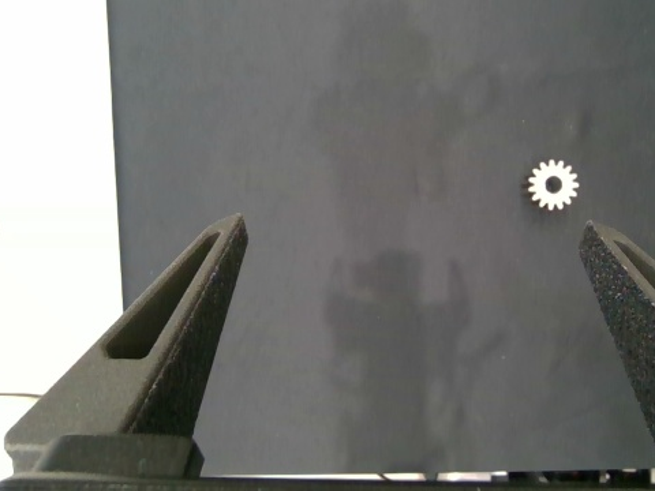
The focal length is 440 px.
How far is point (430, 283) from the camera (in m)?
0.408
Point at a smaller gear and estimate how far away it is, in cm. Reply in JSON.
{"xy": [554, 183], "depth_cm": 38.4}
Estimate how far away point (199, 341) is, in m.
0.091
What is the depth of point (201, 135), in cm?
41.6
